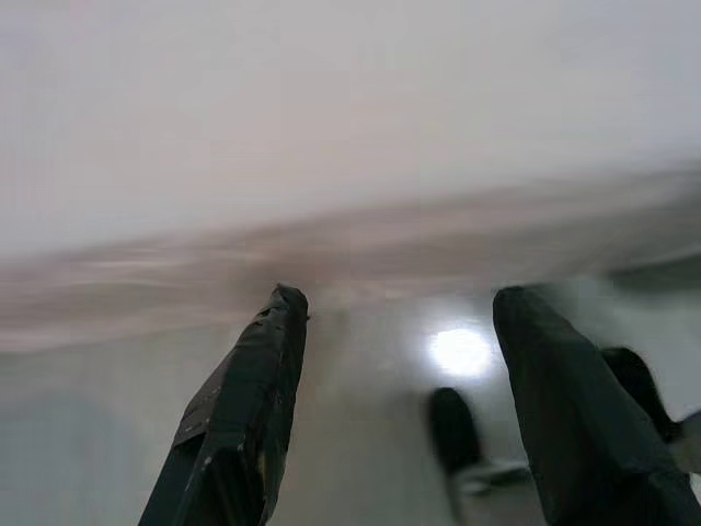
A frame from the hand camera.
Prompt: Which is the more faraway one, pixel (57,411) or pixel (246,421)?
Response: That would be pixel (57,411).

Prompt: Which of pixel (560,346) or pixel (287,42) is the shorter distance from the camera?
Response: That's pixel (560,346).

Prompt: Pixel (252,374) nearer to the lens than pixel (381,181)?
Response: yes

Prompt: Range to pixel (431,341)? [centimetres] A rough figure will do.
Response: Around 69 cm.

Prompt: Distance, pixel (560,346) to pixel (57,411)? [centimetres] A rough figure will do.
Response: Just about 109 cm.

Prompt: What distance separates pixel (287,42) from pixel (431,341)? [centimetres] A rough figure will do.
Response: I get 55 cm.

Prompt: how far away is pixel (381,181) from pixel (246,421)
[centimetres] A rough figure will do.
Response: Somewhere around 16 cm.

